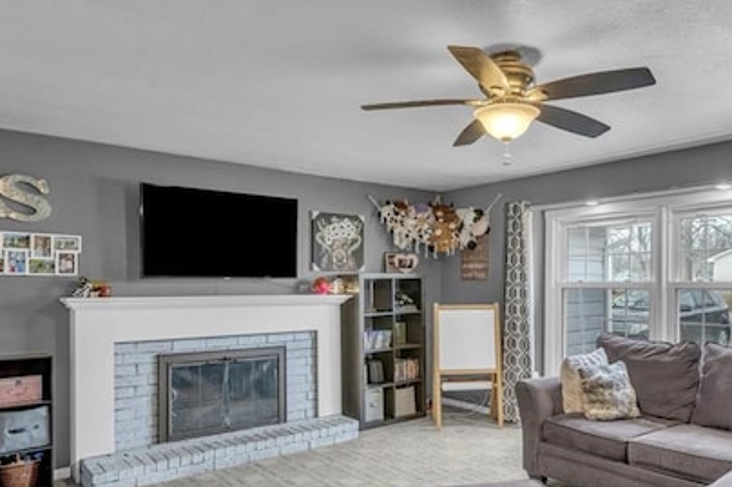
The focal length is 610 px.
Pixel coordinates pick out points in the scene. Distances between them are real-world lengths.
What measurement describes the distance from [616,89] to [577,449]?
7.40 feet

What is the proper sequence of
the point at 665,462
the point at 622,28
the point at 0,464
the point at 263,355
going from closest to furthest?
the point at 622,28, the point at 665,462, the point at 0,464, the point at 263,355

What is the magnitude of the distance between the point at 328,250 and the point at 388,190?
97 cm

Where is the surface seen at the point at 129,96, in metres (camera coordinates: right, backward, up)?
(-1.26, -3.61, 0.78)

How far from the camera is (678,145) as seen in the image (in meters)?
4.30

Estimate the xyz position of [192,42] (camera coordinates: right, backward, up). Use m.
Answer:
(-0.72, -2.81, 0.85)

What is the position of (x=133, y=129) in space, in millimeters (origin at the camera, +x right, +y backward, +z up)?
(-1496, -4324, 729)

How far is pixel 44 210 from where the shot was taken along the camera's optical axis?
4.50 m

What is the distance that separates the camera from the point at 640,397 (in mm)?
3757

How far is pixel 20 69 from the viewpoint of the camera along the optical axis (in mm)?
3245

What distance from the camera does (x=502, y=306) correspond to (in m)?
5.82

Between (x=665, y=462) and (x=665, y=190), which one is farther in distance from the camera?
(x=665, y=190)

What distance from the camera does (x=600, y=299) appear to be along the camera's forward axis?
17.0 feet

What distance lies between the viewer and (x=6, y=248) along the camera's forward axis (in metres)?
4.36

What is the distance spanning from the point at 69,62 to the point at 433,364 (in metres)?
3.89

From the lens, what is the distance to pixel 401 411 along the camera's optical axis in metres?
5.92

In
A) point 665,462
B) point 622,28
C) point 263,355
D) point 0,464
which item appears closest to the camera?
point 622,28

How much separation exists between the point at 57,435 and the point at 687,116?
15.4ft

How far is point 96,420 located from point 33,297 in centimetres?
94

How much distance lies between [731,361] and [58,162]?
4658 mm

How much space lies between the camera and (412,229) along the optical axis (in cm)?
624

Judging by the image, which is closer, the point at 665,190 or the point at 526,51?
the point at 526,51

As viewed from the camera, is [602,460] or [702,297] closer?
[602,460]
